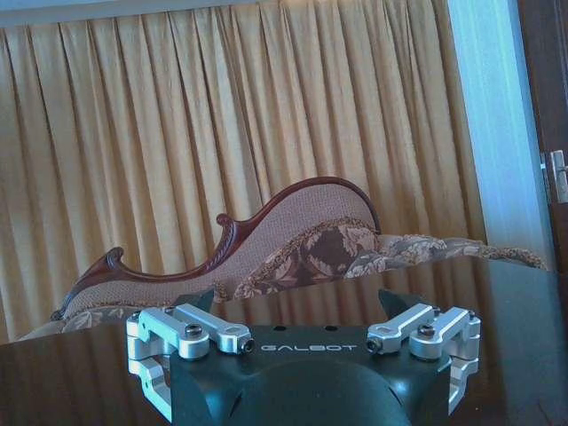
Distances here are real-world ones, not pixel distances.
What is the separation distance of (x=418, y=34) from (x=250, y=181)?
1632 mm

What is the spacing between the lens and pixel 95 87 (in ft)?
7.277

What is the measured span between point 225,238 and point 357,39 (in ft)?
5.630

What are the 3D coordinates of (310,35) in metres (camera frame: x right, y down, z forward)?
(0.208, -1.246, 2.408)

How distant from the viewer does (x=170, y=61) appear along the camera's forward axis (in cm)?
227.5

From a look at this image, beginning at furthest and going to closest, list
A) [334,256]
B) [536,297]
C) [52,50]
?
1. [52,50]
2. [334,256]
3. [536,297]

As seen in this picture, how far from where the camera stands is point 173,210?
226.8 centimetres

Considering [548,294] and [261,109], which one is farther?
[261,109]

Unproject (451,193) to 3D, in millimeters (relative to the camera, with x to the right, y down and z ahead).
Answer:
(1239, -158, 2507)

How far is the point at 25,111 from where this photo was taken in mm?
2167

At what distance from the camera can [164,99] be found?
2.269 metres

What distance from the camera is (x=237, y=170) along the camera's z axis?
7.462 ft

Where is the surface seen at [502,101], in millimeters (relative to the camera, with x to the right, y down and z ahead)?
(1156, -589, 1790)

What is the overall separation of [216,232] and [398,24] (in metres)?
1.958

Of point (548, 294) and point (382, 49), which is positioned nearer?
point (548, 294)

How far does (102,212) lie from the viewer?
2234 millimetres

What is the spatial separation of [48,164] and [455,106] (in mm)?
2795

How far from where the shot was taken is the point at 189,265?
2281 mm

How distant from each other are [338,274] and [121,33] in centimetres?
206.4

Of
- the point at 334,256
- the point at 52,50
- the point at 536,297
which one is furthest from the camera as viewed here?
the point at 52,50

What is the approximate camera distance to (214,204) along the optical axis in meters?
2.278

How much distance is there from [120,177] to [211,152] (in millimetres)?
612
